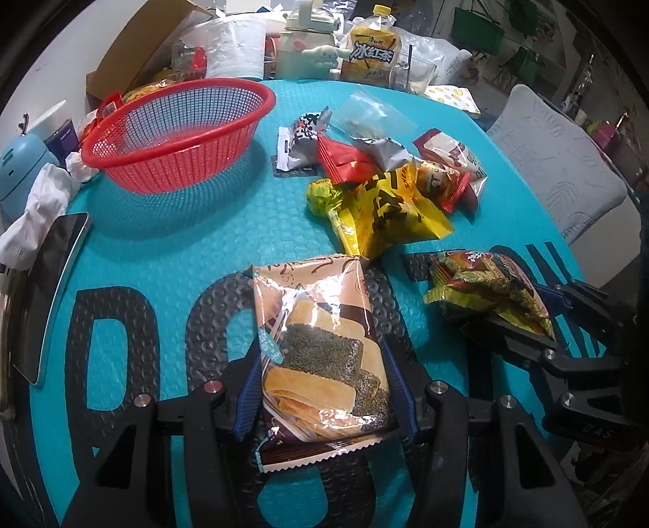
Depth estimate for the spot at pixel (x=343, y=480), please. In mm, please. 91
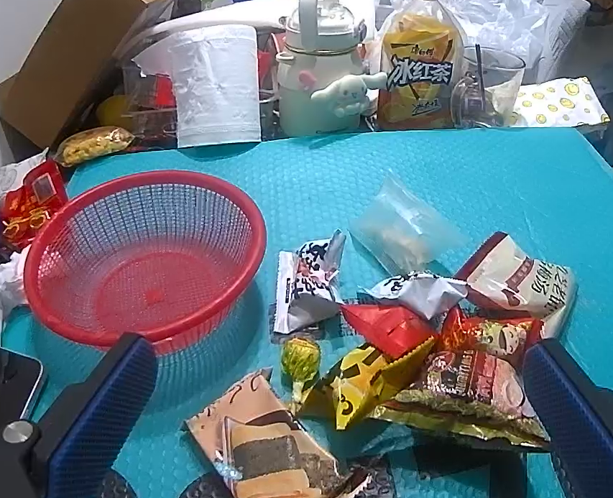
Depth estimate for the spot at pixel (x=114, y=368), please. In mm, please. 92
